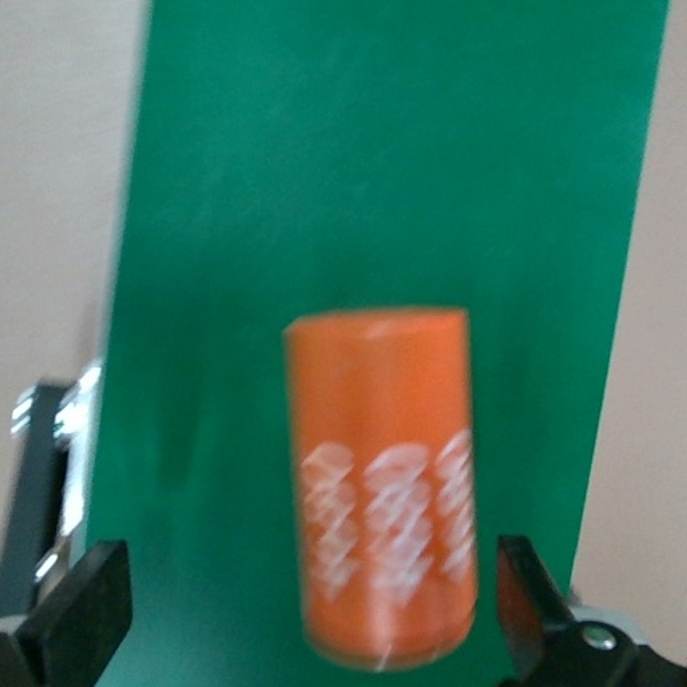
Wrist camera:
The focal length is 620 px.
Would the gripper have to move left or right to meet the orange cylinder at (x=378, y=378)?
Right

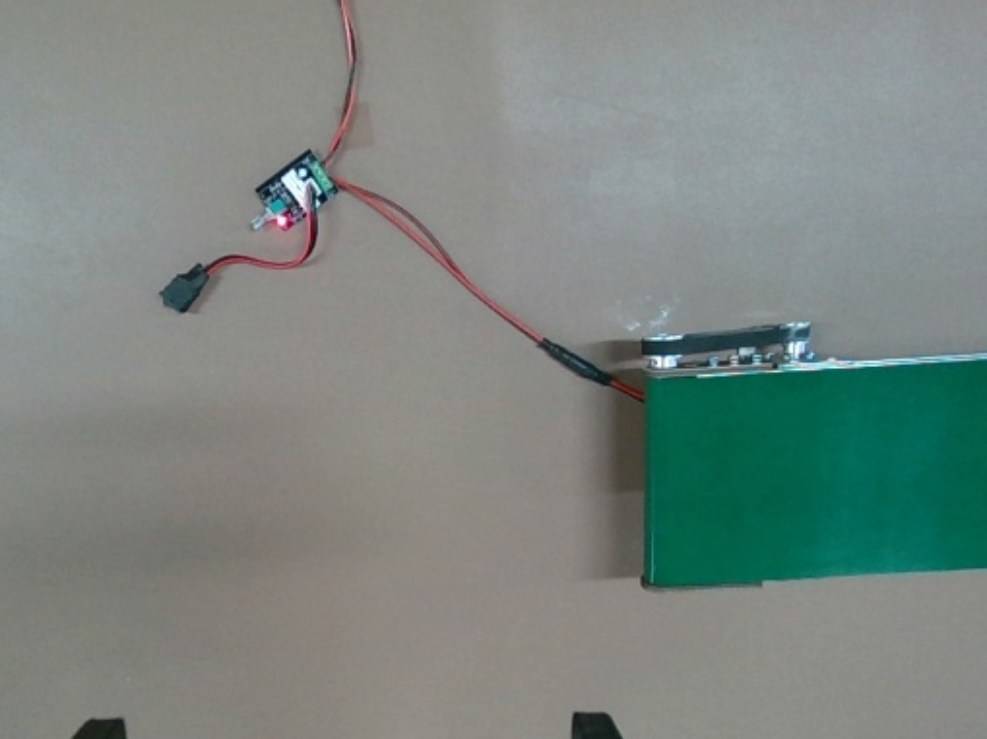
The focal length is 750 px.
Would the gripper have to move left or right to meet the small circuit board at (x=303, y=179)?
Left

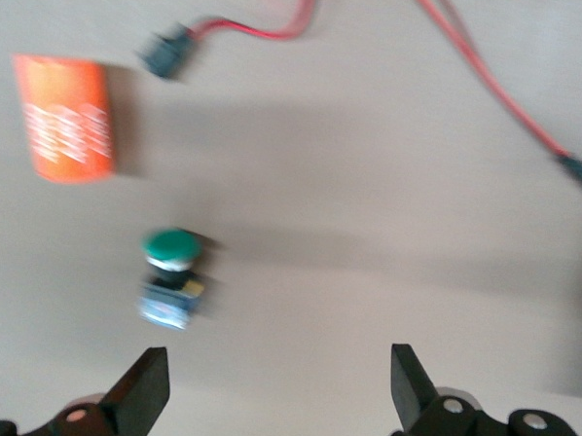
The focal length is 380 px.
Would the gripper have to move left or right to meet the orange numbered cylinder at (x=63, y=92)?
Left

